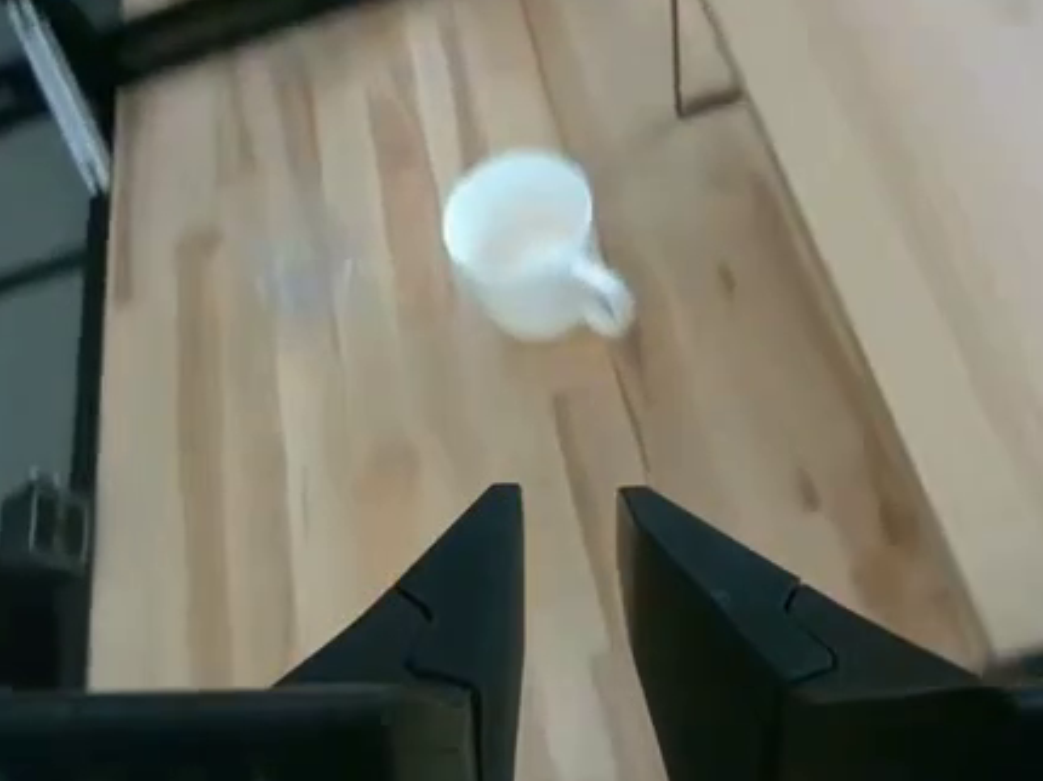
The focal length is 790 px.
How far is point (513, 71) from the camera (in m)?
0.62
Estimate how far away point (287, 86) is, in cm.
67.3
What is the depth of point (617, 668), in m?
0.42
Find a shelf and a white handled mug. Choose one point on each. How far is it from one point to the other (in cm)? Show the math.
Shelf: pixel (954, 268), depth ≈ 31.5 cm
White handled mug: pixel (529, 248), depth ≈ 45.0 cm
Difference across the image ≈ 17.1 cm
Depth difference = 45.0 - 31.5 = 13.5 cm
Total distance = √(difference across the image² + depth difference²) = √(17.1² + 13.5²) = 21.8 cm
